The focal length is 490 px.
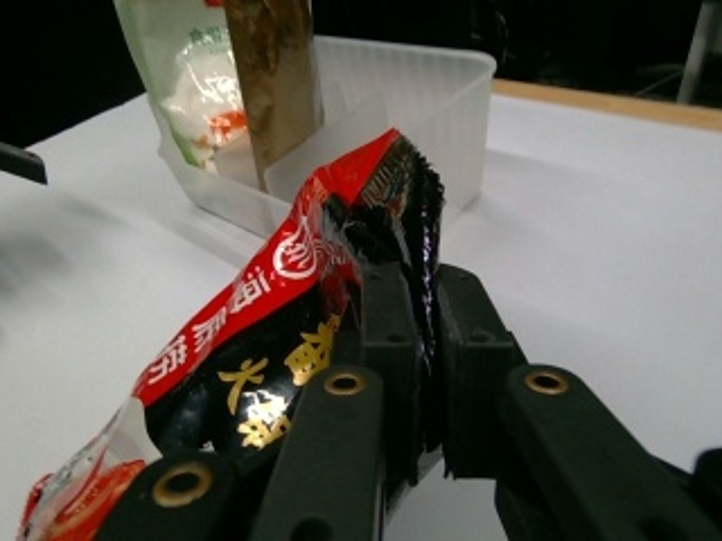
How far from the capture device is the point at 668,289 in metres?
0.26

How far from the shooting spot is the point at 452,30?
1635 mm

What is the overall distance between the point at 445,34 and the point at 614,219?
1.56 meters

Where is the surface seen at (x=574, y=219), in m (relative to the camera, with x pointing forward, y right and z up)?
(0.312, 0.138, 0.033)

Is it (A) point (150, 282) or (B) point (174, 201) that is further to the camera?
(B) point (174, 201)

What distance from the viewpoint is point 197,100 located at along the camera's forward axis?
0.37 metres

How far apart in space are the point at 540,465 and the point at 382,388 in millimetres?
22

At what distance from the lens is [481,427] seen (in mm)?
78

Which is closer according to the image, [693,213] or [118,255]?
[693,213]

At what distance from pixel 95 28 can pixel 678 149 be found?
1260mm

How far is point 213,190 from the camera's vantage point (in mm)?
353

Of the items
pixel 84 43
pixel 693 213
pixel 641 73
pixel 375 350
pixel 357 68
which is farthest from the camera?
pixel 641 73

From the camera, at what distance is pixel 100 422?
0.26 meters

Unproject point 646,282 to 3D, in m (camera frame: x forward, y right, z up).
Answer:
(0.263, 0.157, -0.007)

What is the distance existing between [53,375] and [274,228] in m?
0.16

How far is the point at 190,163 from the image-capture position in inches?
15.24

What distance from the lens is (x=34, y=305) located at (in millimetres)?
348

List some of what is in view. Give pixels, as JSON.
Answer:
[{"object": "packet", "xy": [271, 339]}]
